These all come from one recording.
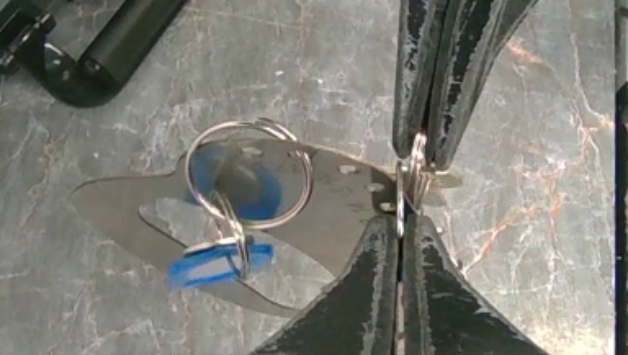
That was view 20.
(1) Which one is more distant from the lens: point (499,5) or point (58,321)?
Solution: Point (58,321)
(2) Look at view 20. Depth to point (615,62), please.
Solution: Roughly 46.6 cm
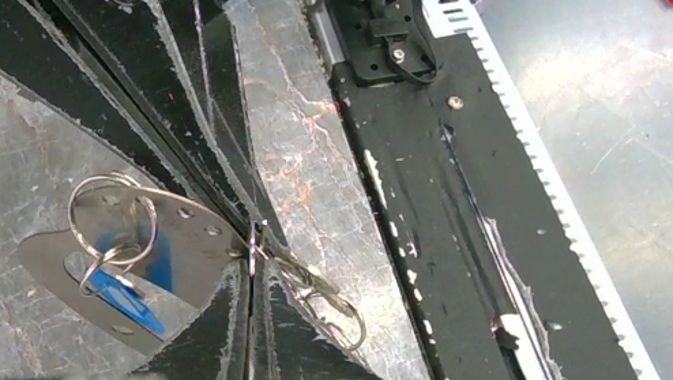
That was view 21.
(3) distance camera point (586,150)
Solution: Roughly 44.6 cm
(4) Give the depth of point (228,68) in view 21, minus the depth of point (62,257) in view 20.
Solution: -19.2 cm
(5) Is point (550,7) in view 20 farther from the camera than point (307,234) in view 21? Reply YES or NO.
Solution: YES
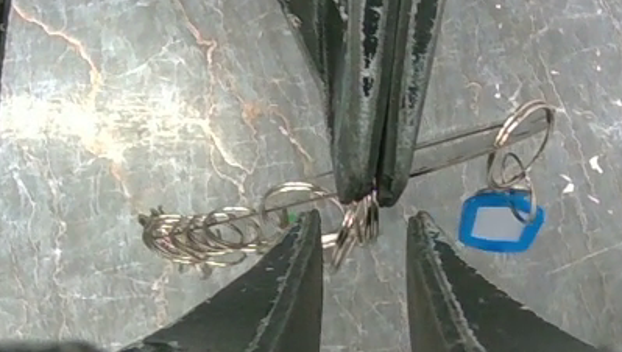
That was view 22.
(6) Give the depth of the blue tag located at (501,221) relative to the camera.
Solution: Roughly 39.3 cm
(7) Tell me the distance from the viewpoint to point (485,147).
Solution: Roughly 40.3 cm
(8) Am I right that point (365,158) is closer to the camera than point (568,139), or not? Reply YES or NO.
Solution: YES
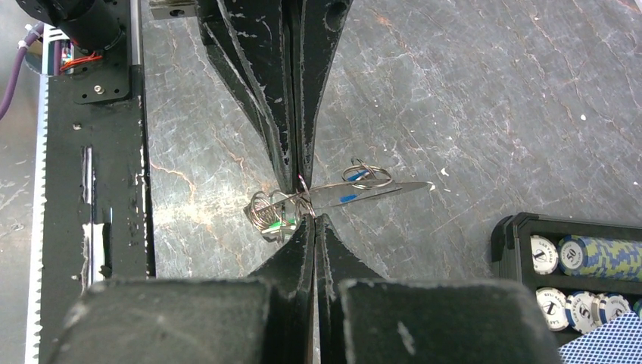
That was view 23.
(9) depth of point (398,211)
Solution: Roughly 38.2 cm
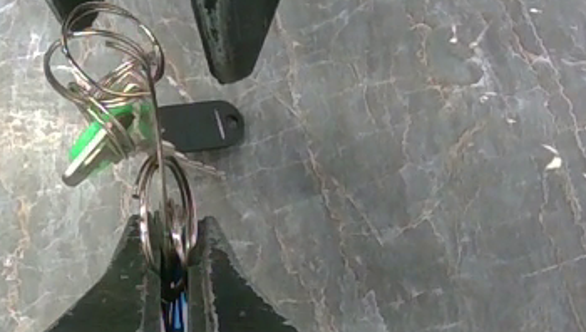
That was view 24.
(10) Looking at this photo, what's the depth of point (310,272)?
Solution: Roughly 32.0 cm
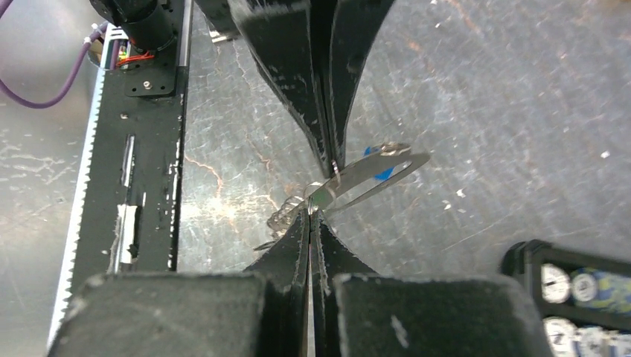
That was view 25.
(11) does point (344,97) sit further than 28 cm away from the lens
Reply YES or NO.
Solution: NO
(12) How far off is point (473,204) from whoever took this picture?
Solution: Roughly 39.6 cm
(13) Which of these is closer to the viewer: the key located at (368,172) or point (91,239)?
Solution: The key located at (368,172)
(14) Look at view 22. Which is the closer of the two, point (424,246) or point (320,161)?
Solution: Point (424,246)
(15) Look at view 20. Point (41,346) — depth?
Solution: Roughly 35.0 cm
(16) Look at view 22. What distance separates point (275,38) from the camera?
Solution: Roughly 40.1 cm
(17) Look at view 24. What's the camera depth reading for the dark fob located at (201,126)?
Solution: Roughly 32.5 cm
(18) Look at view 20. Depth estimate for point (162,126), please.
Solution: Roughly 39.5 cm
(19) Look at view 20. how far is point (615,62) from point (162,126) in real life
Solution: Roughly 30.3 cm
